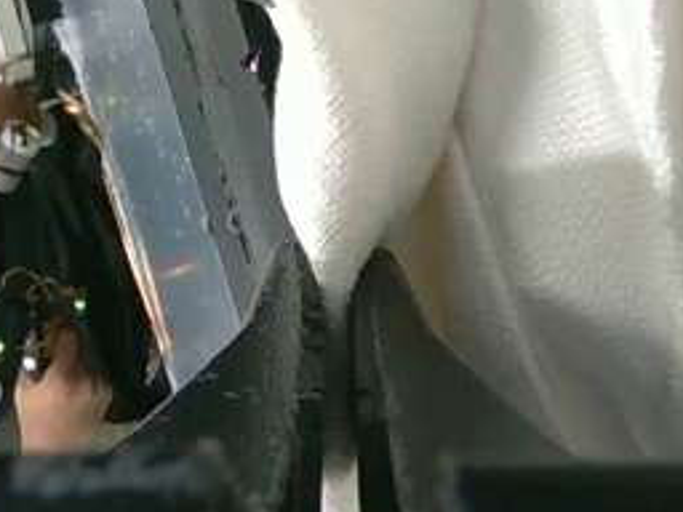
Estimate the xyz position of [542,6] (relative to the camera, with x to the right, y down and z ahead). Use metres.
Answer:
(0.023, -0.028, 0.114)

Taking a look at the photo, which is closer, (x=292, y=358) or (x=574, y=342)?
(x=292, y=358)

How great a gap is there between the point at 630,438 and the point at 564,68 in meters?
0.044

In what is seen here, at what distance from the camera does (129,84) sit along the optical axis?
1.621 feet

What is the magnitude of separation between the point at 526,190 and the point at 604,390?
0.025 m

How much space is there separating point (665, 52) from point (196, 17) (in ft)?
0.741

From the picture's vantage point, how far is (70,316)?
3.596ft

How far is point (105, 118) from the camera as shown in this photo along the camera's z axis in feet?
2.121

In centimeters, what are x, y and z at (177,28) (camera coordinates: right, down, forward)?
(-5.1, -7.2, 32.2)

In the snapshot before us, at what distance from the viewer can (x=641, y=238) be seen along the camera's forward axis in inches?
4.31

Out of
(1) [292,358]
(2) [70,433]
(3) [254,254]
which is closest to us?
(1) [292,358]

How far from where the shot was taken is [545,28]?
4.53 inches

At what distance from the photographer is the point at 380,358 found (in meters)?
0.099

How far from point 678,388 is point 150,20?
289 millimetres

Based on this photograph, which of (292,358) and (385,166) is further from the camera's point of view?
(385,166)

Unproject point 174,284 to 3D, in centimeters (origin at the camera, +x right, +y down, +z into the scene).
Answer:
(-8.8, 1.4, 56.0)

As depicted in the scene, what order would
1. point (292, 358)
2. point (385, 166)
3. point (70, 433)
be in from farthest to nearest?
point (70, 433)
point (385, 166)
point (292, 358)

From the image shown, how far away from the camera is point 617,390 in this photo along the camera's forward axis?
0.408 ft

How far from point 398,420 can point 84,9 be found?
53.9 centimetres

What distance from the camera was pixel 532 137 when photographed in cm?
12.4

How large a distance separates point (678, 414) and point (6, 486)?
9.3 centimetres

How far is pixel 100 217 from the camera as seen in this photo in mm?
1076
